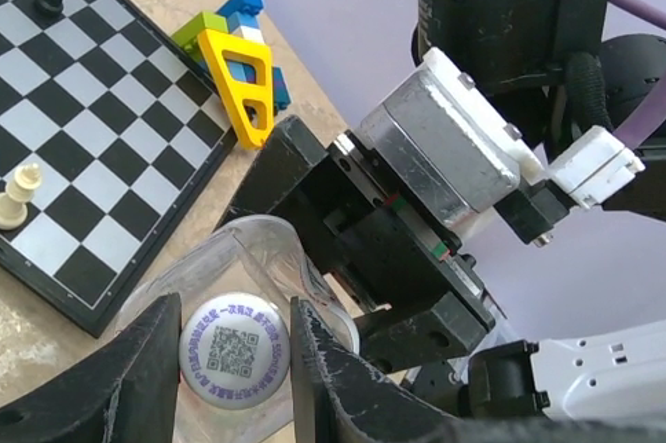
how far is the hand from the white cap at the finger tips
0.016 m
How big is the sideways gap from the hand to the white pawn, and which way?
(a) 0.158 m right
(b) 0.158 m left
b
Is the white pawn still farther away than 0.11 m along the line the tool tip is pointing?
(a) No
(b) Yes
b
